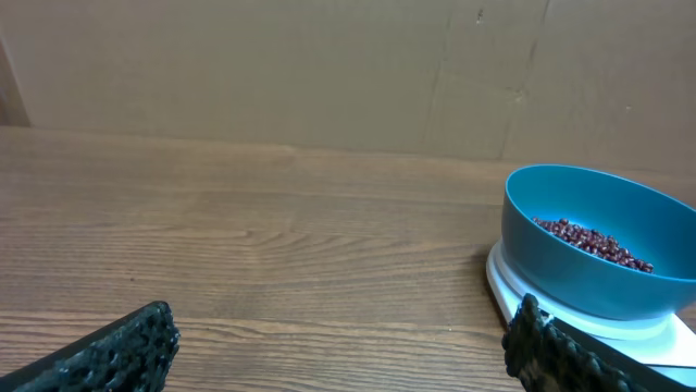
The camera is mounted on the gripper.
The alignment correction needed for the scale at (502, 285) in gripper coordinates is 0.141 meters to the right and 0.143 meters down.
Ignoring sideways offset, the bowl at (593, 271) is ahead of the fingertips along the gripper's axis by 0.126 meters.
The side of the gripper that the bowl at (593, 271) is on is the right.
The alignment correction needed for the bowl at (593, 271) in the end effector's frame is 0.171 meters to the right and 0.082 meters down.
